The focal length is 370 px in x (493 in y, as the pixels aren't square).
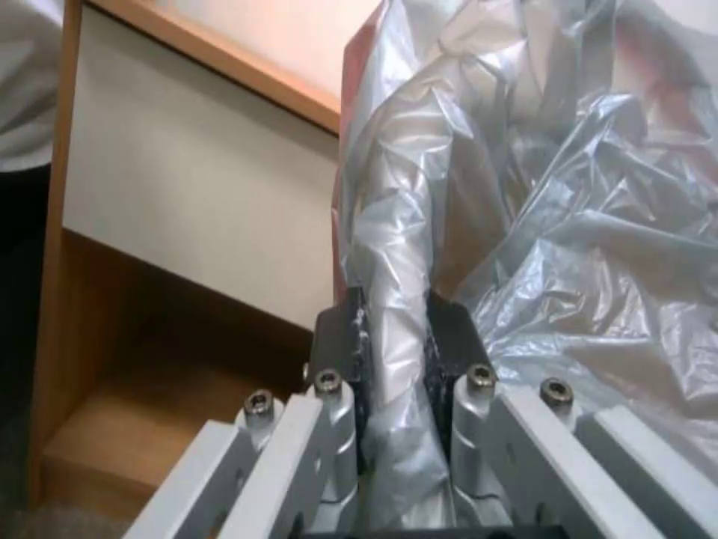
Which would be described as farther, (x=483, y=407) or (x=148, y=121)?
(x=148, y=121)

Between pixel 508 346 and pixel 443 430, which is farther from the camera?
pixel 508 346

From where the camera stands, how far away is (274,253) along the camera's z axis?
358 mm

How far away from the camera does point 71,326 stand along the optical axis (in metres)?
0.383

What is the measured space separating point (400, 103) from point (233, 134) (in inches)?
9.36

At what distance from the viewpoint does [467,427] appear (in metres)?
0.090

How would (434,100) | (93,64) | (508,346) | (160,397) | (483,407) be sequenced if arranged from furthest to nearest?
(160,397) > (93,64) > (508,346) > (434,100) > (483,407)

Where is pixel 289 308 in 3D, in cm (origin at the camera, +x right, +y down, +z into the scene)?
(-7.3, 2.6, 37.5)

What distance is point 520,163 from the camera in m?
0.153

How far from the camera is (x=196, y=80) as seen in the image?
0.308 meters

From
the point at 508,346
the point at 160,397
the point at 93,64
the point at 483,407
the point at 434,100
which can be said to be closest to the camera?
the point at 483,407

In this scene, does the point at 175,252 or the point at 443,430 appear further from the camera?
the point at 175,252

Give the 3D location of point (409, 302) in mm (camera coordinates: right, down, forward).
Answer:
(15, 6, 109)

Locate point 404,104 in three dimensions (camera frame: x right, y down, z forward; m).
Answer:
(0.016, -0.046, 0.129)

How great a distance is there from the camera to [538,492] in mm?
72

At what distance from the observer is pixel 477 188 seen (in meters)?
0.143

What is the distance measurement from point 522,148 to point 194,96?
27.6 cm

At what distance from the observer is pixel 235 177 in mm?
335

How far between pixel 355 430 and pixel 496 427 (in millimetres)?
36

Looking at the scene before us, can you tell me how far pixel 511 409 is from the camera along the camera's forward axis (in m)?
0.079

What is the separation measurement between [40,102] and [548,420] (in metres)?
0.494

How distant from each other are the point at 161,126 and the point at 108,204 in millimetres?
76

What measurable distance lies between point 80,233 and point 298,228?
219 mm
